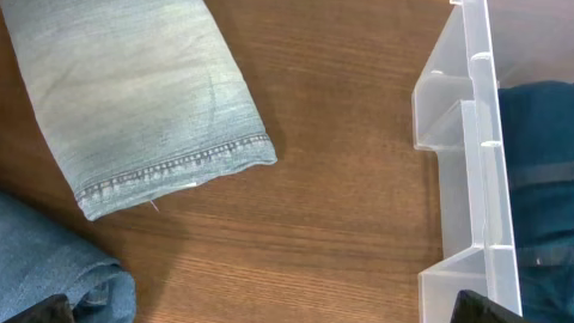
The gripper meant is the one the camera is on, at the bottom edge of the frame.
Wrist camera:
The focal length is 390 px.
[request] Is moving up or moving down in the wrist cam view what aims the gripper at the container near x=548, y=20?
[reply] up
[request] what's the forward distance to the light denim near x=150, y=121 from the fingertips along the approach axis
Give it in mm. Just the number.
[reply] 211
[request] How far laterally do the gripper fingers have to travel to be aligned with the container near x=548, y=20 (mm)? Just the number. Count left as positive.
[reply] -205
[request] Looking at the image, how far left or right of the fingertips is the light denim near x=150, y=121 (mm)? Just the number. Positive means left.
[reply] +88
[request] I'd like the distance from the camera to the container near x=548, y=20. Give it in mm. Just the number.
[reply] 279
